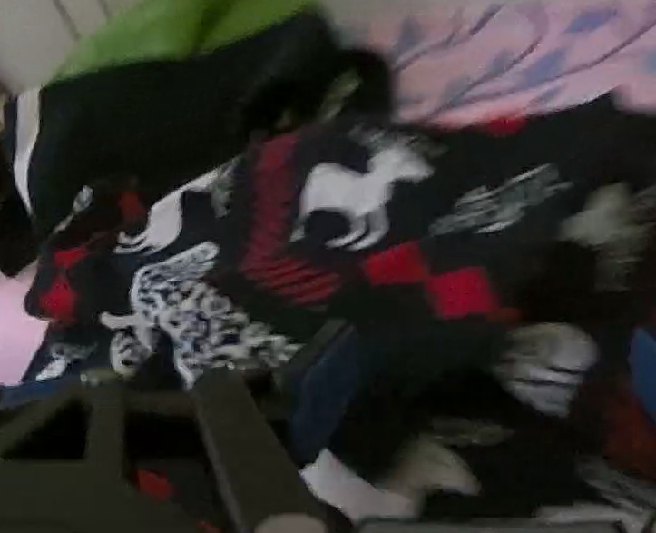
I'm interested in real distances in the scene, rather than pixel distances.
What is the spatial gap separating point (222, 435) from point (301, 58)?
31.0cm

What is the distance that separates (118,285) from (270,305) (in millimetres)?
97

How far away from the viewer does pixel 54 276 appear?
0.324m

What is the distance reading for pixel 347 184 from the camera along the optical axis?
0.949ft

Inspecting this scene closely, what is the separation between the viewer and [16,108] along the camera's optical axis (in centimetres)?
43.5

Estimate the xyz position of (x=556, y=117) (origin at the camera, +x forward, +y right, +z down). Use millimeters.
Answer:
(254, 91, -60)

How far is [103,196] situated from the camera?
36.3 cm

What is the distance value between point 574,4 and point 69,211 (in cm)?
33.5

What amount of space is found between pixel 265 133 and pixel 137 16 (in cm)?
16.0

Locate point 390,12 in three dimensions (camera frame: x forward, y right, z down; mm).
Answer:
(485, 43, -193)

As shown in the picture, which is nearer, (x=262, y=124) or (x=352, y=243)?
(x=352, y=243)

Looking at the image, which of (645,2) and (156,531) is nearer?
(156,531)

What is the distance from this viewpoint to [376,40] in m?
0.459

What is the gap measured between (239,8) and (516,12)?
8.20 inches

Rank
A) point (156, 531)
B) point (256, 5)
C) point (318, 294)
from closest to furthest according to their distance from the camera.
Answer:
point (156, 531), point (318, 294), point (256, 5)

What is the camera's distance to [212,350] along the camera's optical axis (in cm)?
25.4

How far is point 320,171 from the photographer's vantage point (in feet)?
0.992

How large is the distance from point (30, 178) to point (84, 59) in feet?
0.332

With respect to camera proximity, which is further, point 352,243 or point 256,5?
point 256,5

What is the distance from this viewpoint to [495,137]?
26.2cm

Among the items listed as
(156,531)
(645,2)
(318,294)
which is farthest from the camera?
(645,2)

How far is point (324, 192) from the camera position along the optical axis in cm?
29.5

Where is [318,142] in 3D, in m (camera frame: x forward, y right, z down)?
(0.313, -0.005, -0.058)
